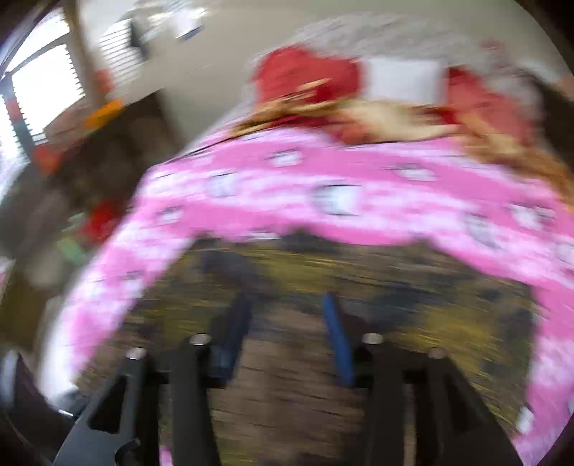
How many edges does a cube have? A cube has twelve edges.
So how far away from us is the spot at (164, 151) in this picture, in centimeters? 170.8 cm
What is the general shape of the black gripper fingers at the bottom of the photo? They are long and narrow, tapering toward their upper ends.
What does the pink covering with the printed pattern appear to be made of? It appears to be made of fabric.
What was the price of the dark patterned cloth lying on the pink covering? The photo cannot show its price.
